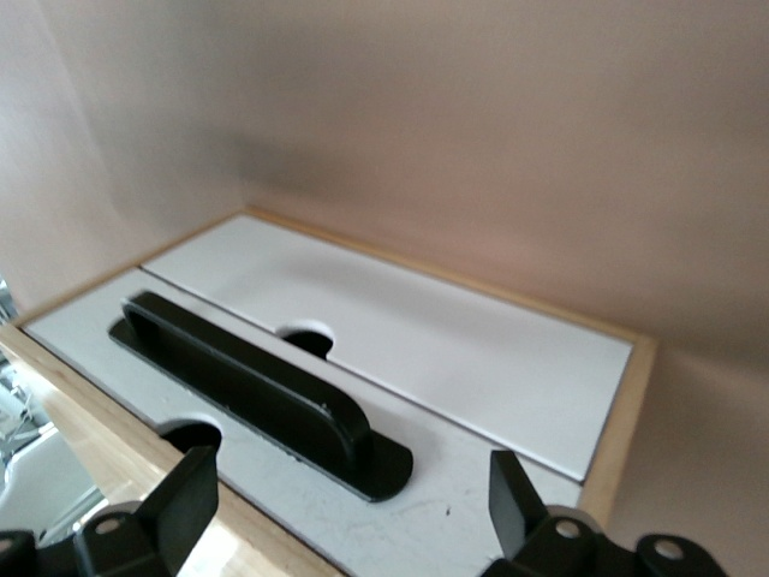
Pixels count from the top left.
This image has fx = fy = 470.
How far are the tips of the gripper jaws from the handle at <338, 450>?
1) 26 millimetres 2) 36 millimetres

2

